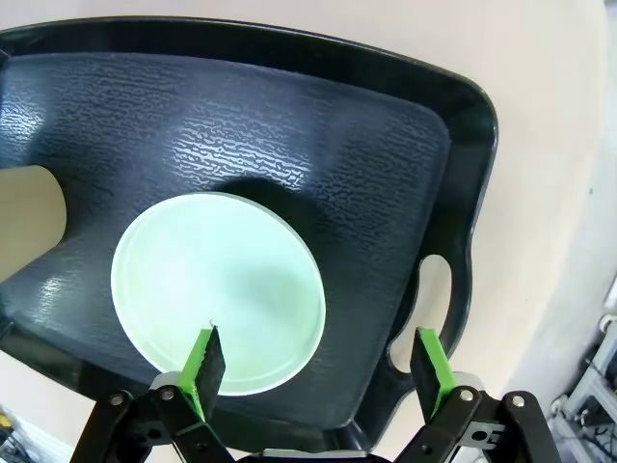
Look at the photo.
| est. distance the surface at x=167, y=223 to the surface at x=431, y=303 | 17 centimetres. |
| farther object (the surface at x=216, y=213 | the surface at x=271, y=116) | The surface at x=271, y=116. |
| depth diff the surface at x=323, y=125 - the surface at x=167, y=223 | 3 centimetres. |
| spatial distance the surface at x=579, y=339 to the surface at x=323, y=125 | 177 centimetres. |
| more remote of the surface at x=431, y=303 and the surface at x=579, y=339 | The surface at x=579, y=339. |
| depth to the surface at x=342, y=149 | 20 centimetres. |
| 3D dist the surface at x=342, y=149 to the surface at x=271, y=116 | 5 centimetres. |
